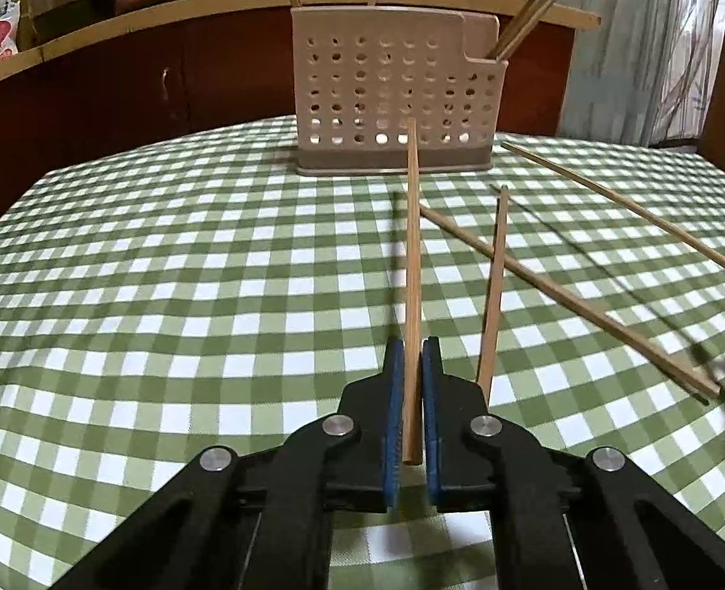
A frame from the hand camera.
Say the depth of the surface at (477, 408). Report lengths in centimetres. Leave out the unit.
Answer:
8.6
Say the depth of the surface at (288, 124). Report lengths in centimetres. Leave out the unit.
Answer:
49.0
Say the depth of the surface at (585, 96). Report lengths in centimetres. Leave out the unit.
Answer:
135.2
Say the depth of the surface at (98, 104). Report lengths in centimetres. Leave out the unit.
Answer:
59.2
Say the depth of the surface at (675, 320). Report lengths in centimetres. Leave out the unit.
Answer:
18.9
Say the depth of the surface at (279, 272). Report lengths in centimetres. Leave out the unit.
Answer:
23.3
